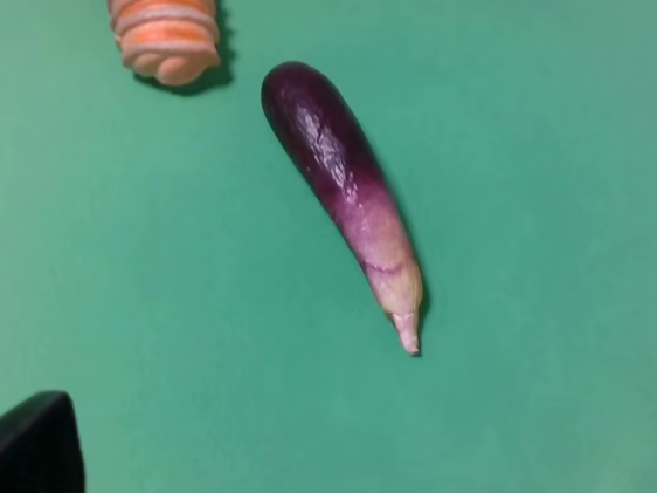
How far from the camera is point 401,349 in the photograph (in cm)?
31.3

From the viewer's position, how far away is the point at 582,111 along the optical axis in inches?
14.97

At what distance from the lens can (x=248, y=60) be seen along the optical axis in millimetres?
386

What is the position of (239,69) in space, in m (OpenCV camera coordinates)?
(-0.048, -0.095, 0.384)

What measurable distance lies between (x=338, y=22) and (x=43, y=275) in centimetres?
20.7

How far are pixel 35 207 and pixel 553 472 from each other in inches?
10.27

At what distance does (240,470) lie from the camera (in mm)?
285

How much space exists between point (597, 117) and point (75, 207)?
0.888 feet

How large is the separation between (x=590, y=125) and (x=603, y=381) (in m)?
0.140

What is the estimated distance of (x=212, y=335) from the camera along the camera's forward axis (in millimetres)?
313

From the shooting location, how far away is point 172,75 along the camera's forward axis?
0.358 meters

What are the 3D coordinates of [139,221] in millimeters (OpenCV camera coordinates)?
(-90, -12, 340)

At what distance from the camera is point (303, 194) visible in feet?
1.145

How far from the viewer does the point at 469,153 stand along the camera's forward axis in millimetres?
363

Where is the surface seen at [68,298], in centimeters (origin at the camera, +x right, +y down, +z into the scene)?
(-11.6, 2.3, 32.0)

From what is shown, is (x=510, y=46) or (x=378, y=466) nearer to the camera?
(x=378, y=466)

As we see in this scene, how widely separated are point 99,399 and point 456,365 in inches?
5.96

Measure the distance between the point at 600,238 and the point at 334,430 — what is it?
0.160 meters

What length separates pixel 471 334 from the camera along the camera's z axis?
12.46 inches
